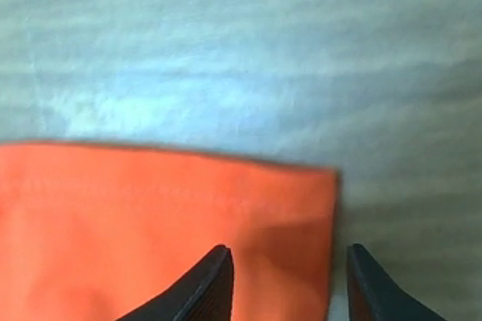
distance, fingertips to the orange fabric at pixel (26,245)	9 cm
